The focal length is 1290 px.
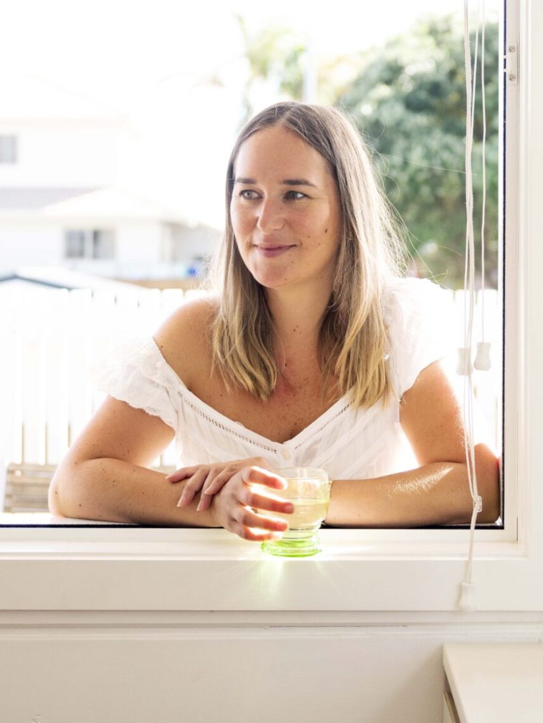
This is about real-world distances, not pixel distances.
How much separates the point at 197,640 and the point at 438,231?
4.41 metres

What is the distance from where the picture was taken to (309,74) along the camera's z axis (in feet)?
13.5

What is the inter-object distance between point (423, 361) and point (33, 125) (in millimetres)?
1302

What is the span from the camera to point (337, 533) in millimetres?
1553

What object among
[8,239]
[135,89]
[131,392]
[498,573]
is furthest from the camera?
[8,239]

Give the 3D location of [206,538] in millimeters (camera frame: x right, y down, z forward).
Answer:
(-78, 213, 1554)

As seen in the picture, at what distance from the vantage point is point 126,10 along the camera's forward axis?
8.03ft

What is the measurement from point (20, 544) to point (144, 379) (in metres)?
0.34

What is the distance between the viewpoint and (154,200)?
2.84 meters

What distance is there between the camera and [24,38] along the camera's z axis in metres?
2.29

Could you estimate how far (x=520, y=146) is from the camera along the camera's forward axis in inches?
58.5

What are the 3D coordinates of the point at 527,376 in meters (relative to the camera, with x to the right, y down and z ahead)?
(0.29, 0.02, 1.45)

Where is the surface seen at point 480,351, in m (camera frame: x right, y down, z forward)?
(0.24, -0.01, 1.50)

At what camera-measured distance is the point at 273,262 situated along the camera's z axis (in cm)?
181

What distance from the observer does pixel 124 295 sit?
2233 millimetres

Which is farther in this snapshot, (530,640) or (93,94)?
(93,94)

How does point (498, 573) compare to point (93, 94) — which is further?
point (93, 94)

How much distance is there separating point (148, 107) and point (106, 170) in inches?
10.4

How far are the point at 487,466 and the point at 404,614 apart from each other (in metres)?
0.22

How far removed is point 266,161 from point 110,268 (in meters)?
0.84

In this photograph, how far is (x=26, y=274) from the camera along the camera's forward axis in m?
2.15

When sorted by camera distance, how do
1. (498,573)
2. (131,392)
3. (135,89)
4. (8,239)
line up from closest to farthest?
(498,573) → (131,392) → (135,89) → (8,239)

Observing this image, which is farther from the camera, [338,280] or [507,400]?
[338,280]
